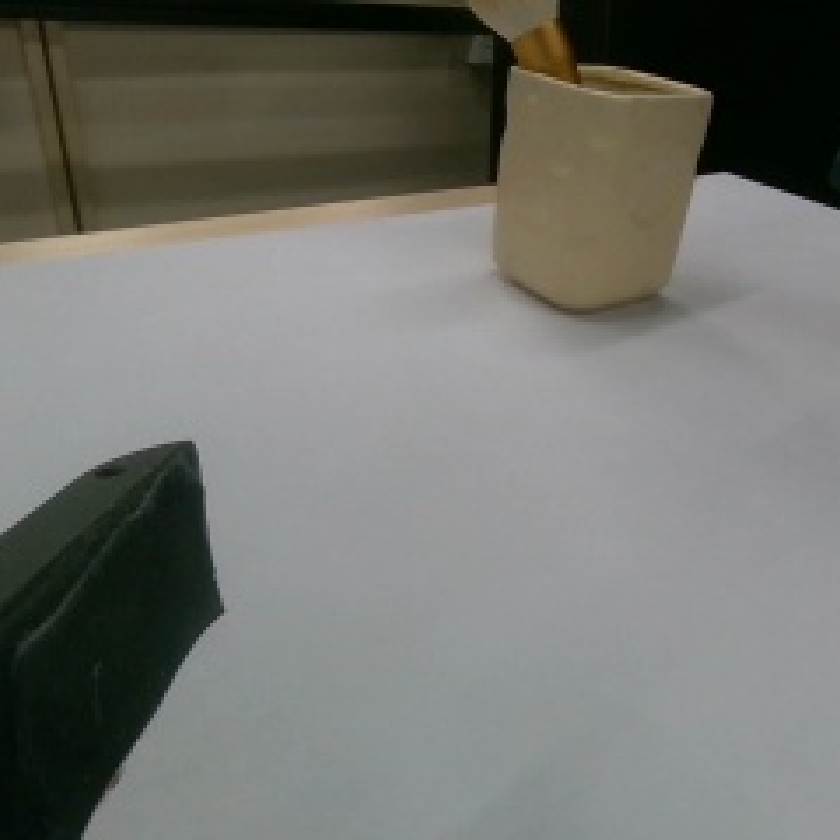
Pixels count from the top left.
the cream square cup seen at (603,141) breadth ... 98 mm
